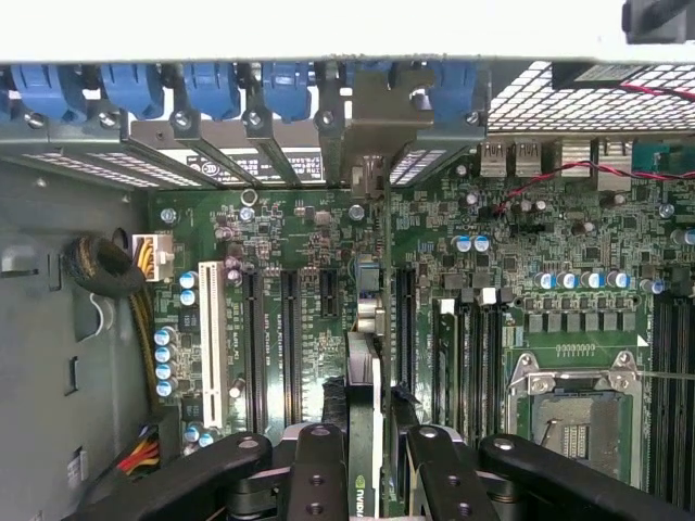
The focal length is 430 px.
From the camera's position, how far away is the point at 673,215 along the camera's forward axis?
0.764 ft

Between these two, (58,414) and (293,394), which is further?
(293,394)

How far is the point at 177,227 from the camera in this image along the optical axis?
0.227m

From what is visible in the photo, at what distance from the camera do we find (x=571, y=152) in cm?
20.1

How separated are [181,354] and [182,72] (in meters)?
0.160

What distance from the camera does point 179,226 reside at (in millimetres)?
227

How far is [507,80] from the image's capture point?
0.427 ft

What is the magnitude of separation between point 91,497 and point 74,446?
2.2 cm

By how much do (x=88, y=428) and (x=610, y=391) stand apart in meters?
0.263

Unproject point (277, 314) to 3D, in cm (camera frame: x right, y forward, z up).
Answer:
(-3.7, 23.0, -2.6)

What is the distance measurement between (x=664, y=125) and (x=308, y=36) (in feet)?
0.600

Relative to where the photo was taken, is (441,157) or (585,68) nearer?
(585,68)

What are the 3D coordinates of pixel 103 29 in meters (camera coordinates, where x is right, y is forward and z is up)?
(-0.044, 0.077, 0.043)

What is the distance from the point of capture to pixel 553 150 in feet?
0.685

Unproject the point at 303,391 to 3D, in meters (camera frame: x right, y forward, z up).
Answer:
(-0.023, 0.233, -0.069)

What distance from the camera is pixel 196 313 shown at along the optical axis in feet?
0.737

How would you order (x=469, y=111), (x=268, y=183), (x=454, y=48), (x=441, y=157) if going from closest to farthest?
(x=454, y=48) → (x=469, y=111) → (x=441, y=157) → (x=268, y=183)

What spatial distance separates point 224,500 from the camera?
0.305ft

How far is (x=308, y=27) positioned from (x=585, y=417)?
0.807ft

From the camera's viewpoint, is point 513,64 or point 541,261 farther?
point 541,261

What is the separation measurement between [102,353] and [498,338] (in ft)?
0.644

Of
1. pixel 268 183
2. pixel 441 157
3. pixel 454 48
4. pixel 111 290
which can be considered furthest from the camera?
pixel 268 183

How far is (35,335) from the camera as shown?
5.95 inches
